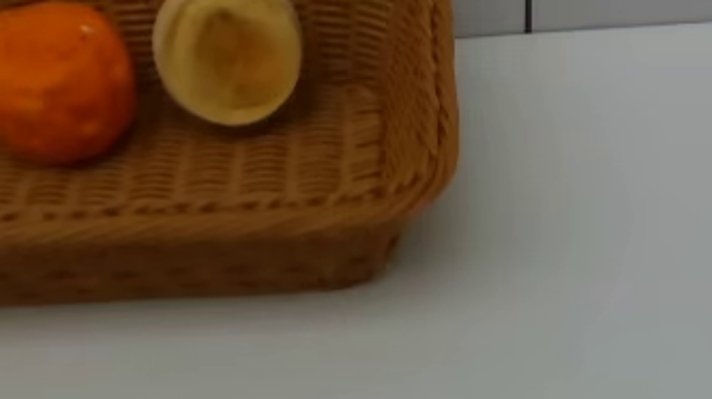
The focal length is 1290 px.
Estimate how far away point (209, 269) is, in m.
0.52
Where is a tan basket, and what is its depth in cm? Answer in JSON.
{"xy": [89, 224], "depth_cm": 47.4}
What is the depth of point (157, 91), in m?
0.62
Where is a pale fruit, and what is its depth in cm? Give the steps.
Location: (230, 46)
Edges: (155, 48), (301, 48)
Apparent size = 301 − 155 = 146 px
Actual size ≈ 6.3 cm
Distance = focal length × actual size / apparent size = 1290 × 6.3 / 146 = 55.7 cm
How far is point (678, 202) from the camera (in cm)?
56.4
